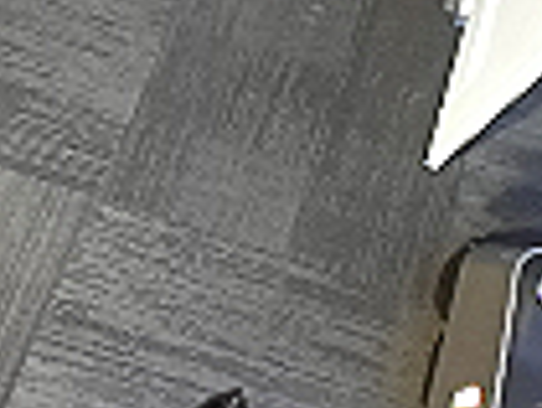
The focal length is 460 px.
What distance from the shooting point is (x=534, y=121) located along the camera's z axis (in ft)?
2.94

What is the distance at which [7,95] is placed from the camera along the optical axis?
0.86 metres

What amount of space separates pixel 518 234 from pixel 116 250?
0.72m

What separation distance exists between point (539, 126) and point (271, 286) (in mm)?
622

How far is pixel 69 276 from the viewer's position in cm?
77.4

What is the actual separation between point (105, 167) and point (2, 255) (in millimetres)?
215

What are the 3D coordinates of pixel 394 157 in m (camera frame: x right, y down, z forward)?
(0.234, -0.087, 0.858)

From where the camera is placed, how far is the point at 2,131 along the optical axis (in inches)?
32.96

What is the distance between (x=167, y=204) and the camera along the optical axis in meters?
0.81

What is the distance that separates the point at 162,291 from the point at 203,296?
0.222ft

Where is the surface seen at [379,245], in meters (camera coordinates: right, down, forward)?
(0.194, 0.074, 0.811)

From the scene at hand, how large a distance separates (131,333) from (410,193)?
1.766 ft

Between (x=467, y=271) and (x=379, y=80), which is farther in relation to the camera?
(x=379, y=80)

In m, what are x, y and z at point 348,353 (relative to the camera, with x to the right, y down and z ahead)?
(0.130, 0.250, 0.757)

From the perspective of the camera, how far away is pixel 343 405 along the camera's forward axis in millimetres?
735

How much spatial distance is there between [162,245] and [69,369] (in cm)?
23.7

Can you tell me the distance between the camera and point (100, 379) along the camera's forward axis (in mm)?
733

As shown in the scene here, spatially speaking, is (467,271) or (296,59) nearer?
(467,271)

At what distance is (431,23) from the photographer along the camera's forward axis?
94.4 cm

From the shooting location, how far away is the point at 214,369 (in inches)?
29.35
